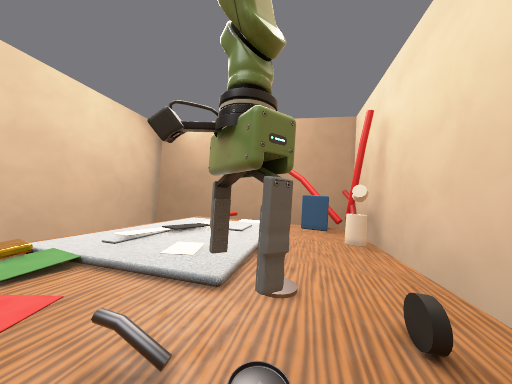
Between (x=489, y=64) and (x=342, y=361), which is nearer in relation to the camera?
(x=342, y=361)

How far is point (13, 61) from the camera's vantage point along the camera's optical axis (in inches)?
69.16

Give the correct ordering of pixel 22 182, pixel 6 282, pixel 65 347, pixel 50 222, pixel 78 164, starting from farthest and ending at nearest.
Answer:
pixel 78 164 → pixel 50 222 → pixel 22 182 → pixel 6 282 → pixel 65 347

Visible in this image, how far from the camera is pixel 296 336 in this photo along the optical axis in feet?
1.15

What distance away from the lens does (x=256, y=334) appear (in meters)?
0.35

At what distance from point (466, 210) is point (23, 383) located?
4.463 ft

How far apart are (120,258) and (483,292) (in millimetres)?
1332

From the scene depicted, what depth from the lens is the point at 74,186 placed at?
2278mm

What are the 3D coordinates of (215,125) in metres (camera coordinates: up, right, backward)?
(0.067, -0.041, -0.195)

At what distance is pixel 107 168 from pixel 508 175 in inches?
139.06

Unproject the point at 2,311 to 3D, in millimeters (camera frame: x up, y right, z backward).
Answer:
(-225, -478, -365)

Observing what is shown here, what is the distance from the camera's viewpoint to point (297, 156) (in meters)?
2.90

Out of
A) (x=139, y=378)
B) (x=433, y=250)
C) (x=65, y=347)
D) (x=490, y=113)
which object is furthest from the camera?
(x=433, y=250)

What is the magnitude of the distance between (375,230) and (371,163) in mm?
702

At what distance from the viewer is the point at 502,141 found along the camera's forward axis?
0.71 meters

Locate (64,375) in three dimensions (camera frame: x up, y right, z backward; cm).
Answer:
(-23.9, -24.9, -25.3)

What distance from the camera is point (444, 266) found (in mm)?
958

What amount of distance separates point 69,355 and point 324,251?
921 millimetres

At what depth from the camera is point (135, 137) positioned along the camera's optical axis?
3.07 meters

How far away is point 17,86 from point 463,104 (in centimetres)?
332.9

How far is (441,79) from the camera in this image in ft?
3.44

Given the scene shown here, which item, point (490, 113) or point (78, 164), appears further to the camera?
point (78, 164)
